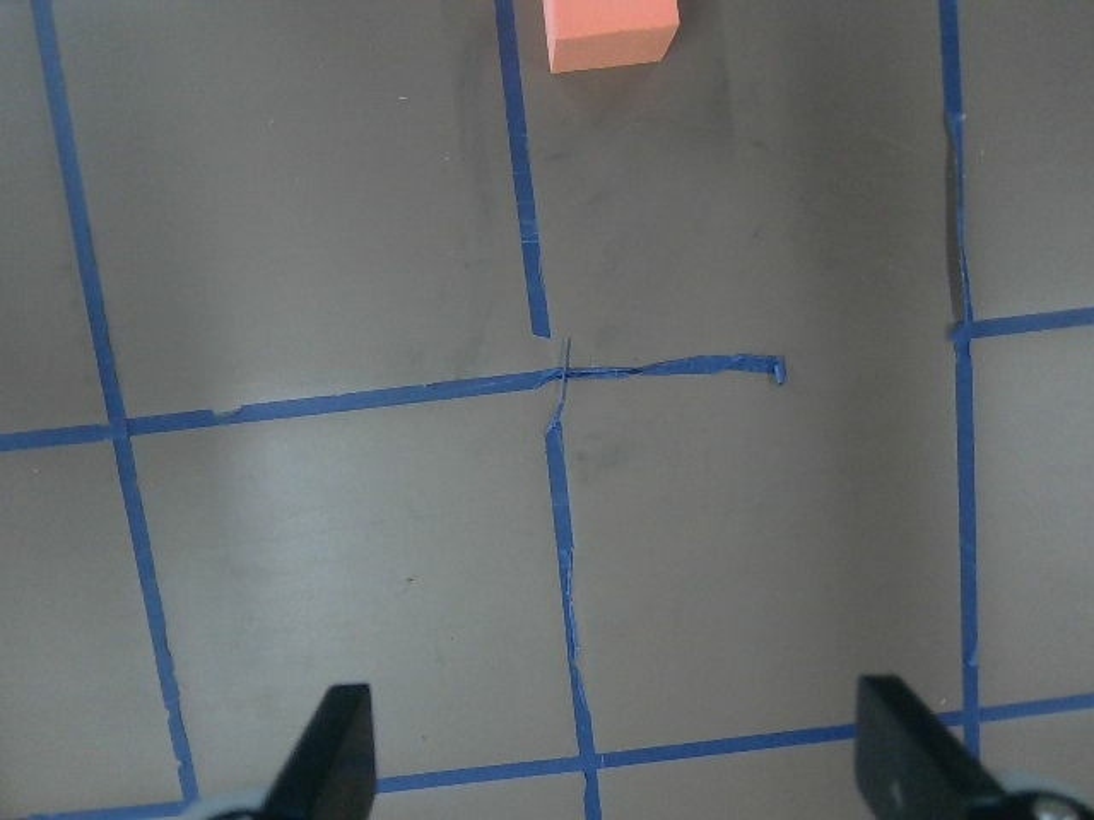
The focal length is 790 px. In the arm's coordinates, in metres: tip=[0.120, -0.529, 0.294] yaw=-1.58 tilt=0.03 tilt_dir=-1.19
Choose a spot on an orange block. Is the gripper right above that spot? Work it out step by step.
Orange block: at (590, 33)
Where the gripper would land: (563, 466)
Offset right in the picture ≈ 0.014 m
Offset up in the picture ≈ 0.214 m
Picture right, in the arm's axes = (cos(yaw), sin(yaw)) = (cos(-1.58), sin(-1.58)) = (-0.009, -1.000)
Picture up, in the arm's axes = (-sin(yaw), cos(yaw)) = (1.000, -0.009)
Move = offset right × picture right + offset up × picture up = 0.014 × (-0.009, -1.000) + 0.214 × (1.000, -0.009) = (0.214, -0.016) m
Goal = tip + move = (0.120, -0.529) + (0.214, -0.016) = (0.334, -0.545) m
Distance to move = √(0.214² + (-0.016)²) = 0.215 m
Lined up (within 0.02 m)? 0.215 ≥ 0.02, so no
